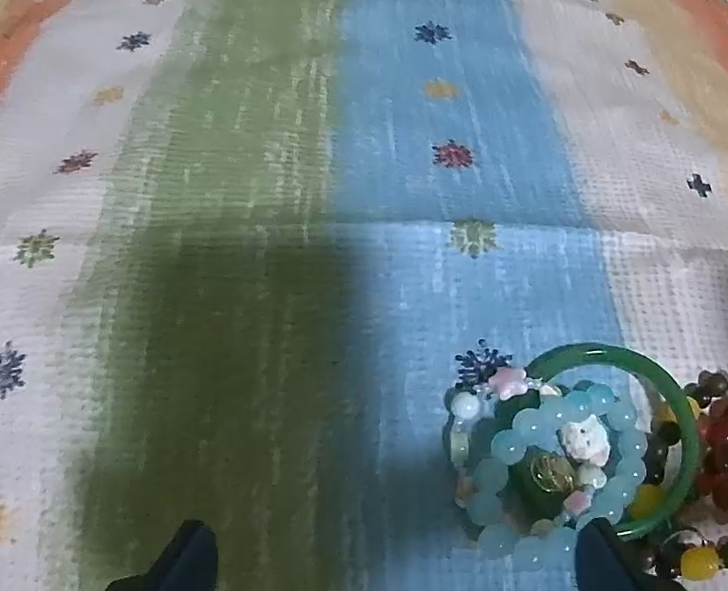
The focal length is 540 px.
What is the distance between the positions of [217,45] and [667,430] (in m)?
0.315

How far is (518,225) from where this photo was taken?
229 mm

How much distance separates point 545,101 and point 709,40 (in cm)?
25.6

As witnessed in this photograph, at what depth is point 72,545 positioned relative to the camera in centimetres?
14.9

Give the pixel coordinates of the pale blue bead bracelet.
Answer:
(549,477)

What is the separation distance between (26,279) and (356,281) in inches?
5.67

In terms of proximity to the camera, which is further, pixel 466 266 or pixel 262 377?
pixel 466 266

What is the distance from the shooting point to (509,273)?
0.216 meters

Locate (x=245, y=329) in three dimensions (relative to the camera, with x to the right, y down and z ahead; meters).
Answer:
(-0.044, 0.012, 0.198)

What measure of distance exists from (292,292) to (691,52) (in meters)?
0.383

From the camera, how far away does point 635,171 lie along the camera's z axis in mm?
258

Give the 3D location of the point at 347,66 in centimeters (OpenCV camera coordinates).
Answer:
(-1.1, -13.2, 29.2)

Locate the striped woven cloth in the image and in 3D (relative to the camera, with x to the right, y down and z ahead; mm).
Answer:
(229, 178), at (-61, -55, 240)

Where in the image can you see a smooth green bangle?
[638, 367]

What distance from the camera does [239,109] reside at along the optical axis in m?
0.267

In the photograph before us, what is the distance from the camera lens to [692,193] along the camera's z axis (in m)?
0.254

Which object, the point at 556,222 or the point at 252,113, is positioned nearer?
the point at 556,222

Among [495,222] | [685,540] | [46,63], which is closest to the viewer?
[685,540]

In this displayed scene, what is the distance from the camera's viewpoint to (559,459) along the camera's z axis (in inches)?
6.86

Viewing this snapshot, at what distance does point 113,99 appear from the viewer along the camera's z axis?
27.1 centimetres
